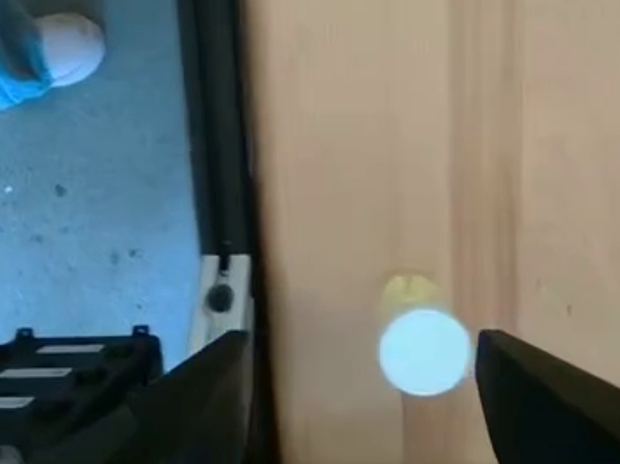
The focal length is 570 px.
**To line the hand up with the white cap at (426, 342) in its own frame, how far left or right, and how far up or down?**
Right: 1.9 centimeters / down: 2.7 centimeters

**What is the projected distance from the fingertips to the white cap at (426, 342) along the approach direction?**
4.6 centimeters

